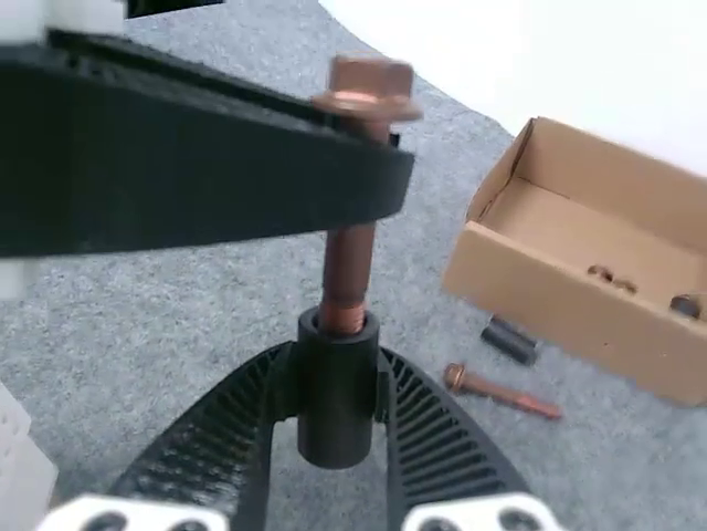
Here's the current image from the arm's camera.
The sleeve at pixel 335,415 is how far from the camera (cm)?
Approx. 11.4 centimeters.
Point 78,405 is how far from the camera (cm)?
Approx. 27.9 centimeters.
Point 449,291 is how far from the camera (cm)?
Approx. 37.7 centimeters.
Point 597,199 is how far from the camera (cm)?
Approx. 46.7 centimeters.
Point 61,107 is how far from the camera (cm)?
Approx. 5.4 centimeters.
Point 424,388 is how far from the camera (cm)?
Approx. 10.6 centimeters.
